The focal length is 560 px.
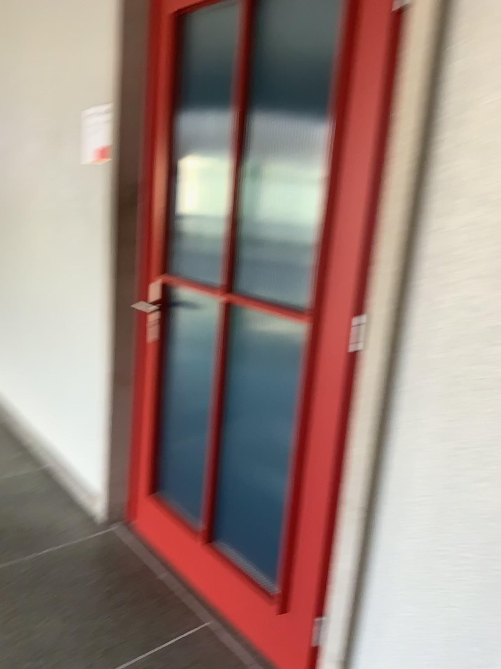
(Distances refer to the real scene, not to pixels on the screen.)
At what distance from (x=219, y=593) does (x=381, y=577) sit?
835mm

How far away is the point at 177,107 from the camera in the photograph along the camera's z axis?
78.5 inches

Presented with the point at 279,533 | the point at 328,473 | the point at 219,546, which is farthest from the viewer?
the point at 219,546

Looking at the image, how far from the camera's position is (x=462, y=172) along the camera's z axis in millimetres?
1092

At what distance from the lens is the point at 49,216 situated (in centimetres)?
274

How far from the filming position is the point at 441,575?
47.6 inches

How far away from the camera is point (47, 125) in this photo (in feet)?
8.77

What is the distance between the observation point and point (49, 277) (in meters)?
2.80

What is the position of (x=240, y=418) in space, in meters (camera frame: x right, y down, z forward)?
(-0.04, 0.28, 1.84)

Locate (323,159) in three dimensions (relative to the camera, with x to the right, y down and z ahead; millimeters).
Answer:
(187, -448, 1446)

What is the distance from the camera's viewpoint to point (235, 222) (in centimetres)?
172

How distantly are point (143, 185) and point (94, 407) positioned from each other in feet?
3.37

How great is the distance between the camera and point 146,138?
6.84 feet

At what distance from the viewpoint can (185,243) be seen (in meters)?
2.28

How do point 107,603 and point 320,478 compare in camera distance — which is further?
point 107,603

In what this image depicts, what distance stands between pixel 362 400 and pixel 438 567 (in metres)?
0.39

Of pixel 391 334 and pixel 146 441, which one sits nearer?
pixel 391 334

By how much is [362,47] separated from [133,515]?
1968 mm

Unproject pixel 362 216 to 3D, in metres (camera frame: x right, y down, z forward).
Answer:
(0.27, -0.28, 1.36)

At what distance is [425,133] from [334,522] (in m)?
1.02

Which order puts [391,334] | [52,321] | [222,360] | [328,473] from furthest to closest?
[52,321] > [222,360] > [328,473] > [391,334]

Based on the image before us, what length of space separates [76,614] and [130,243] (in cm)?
132

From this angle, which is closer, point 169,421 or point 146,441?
point 146,441
